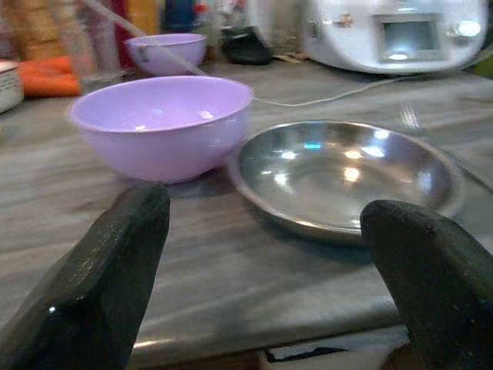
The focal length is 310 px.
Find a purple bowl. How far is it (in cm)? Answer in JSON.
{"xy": [166, 130], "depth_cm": 19.3}
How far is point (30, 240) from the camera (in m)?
0.201
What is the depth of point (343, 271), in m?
0.172
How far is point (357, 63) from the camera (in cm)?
49.5
